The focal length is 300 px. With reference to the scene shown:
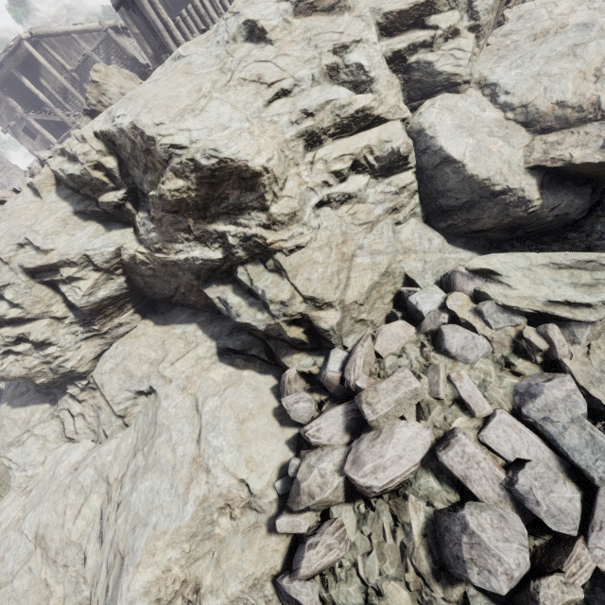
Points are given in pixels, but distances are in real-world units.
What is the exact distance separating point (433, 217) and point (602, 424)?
460 cm

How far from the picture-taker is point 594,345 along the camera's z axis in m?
4.50

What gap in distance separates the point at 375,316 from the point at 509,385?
254 centimetres

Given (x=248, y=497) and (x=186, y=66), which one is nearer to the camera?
(x=248, y=497)

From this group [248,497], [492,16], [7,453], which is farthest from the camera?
[7,453]

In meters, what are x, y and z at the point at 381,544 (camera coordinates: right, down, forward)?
(1.12, 3.44, 4.31)

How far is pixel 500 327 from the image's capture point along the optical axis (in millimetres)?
4938

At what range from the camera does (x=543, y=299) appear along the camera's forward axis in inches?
189

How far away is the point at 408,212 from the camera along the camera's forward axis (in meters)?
6.58

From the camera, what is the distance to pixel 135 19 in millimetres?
18281

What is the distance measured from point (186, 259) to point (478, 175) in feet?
19.7

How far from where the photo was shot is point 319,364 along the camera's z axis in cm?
624

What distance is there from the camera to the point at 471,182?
591cm

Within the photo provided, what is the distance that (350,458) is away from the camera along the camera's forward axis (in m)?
4.57

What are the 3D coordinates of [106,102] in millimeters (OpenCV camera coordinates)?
(-6581, -6707, 10148)

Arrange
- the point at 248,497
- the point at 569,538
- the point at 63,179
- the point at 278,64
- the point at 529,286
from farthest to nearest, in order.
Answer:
1. the point at 63,179
2. the point at 278,64
3. the point at 248,497
4. the point at 529,286
5. the point at 569,538

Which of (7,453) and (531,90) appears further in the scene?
(7,453)

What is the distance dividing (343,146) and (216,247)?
325 centimetres

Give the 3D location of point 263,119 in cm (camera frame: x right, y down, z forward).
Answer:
(-74, -344, 570)

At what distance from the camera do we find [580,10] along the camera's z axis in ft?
25.0

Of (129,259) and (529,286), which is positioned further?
(129,259)

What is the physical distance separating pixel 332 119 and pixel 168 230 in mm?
3878

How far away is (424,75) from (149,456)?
10208 mm
